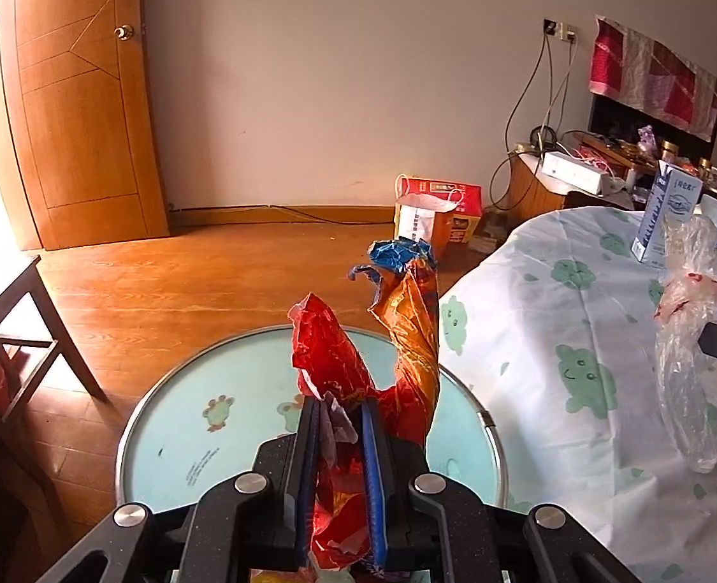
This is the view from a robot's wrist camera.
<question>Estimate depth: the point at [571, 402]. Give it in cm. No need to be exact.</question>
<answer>22</answer>
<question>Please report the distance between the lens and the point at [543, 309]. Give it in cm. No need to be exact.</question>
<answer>30</answer>
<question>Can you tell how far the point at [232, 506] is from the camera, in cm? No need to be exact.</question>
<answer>6</answer>
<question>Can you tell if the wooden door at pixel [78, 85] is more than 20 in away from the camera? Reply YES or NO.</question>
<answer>YES</answer>
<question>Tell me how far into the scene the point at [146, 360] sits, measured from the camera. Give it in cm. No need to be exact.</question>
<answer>106</answer>
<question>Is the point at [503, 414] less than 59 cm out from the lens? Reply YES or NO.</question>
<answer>YES</answer>
